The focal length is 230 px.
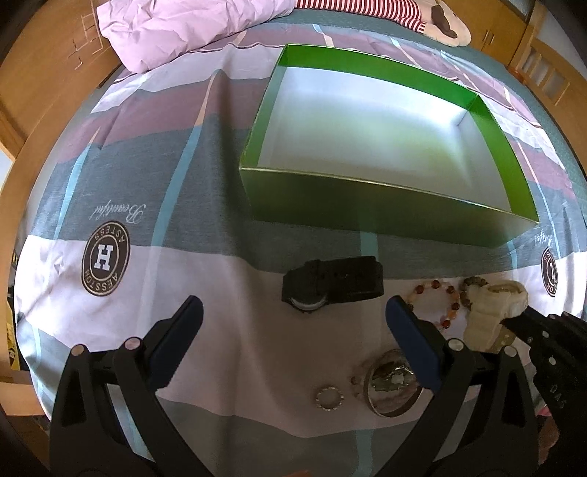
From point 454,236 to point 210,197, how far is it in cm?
22.6

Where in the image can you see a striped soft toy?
(385, 11)

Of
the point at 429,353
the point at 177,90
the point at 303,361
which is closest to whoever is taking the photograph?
the point at 429,353

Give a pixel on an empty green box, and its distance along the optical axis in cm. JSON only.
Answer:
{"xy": [378, 217], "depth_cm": 15.9}

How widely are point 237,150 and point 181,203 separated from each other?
7.9 centimetres

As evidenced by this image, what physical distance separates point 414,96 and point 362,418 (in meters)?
0.364

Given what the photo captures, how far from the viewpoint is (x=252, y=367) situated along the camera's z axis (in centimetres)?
14.4

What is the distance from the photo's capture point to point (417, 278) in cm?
17.2

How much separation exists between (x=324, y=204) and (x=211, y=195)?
100 mm

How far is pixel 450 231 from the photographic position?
0.163m

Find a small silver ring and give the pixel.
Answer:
(329,397)

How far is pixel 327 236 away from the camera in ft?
0.611

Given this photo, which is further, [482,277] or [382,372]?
[482,277]

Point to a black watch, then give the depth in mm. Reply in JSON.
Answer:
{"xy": [332, 284], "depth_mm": 122}

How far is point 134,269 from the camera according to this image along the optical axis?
0.556 ft

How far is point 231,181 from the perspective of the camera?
202 millimetres

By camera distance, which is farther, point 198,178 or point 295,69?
point 295,69

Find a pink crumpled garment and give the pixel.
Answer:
[191,26]

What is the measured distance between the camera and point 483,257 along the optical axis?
7.03 inches

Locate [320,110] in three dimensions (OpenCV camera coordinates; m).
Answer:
(0.033, -0.151, 0.246)

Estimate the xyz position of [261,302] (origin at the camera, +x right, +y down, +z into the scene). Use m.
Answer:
(-0.025, 0.052, 0.165)

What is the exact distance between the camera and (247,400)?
0.134 metres

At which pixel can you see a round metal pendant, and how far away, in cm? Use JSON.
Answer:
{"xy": [392, 383], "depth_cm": 13.5}
